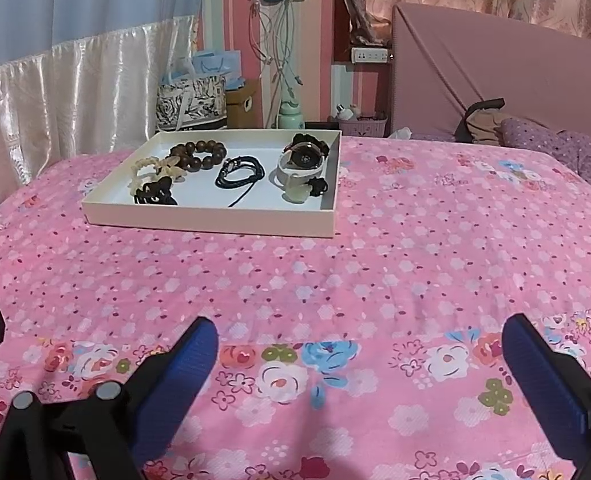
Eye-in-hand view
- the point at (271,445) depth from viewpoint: 8.0 inches
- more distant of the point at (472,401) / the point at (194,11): the point at (194,11)
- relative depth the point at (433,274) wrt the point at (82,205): -3.3 inches
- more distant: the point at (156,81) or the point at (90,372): the point at (156,81)
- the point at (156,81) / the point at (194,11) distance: 22.8 inches
